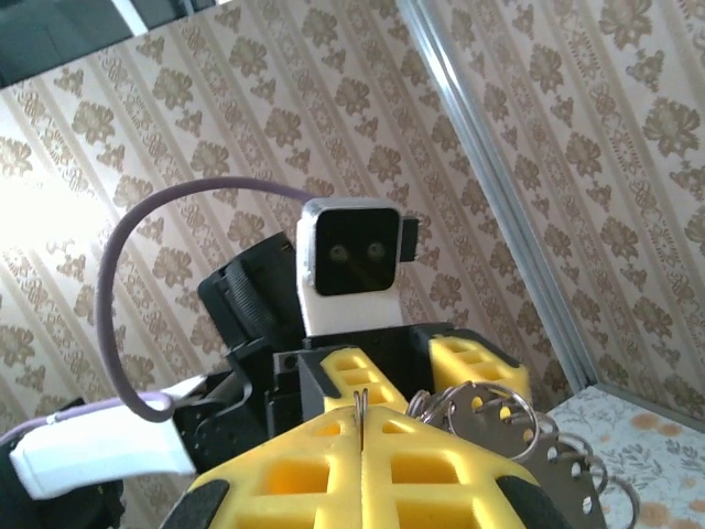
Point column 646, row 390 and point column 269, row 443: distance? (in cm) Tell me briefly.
The estimated distance from point column 269, row 443 to point column 646, row 390 is 87.4 cm.

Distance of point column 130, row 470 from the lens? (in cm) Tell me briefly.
The camera is separated from point column 130, row 470 by 33.0 cm.

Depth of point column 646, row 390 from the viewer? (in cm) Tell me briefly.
Measured from the camera, point column 646, row 390 is 74.7 cm away.

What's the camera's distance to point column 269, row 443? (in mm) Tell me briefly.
From the lens, point column 269, row 443 is about 75 mm away.

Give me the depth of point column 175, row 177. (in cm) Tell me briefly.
Point column 175, row 177 appears at a camera distance of 74.2 cm.

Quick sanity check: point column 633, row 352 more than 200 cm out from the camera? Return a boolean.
false

